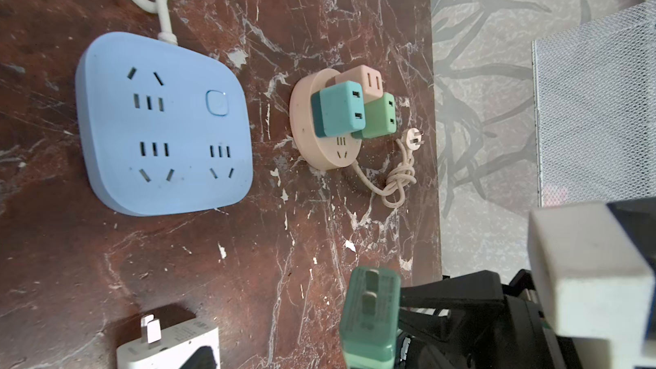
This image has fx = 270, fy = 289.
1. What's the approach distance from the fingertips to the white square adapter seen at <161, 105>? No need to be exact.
4 in.
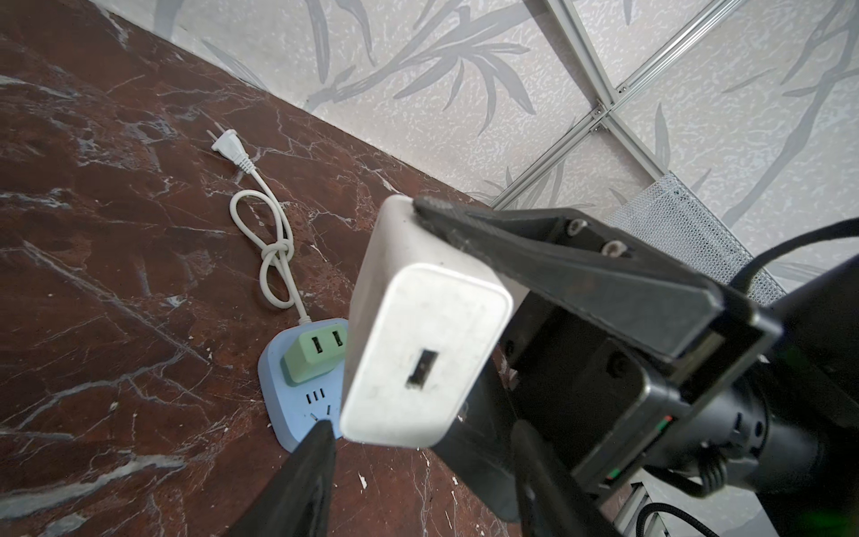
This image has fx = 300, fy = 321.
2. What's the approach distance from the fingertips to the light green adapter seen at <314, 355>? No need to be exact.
4 in.
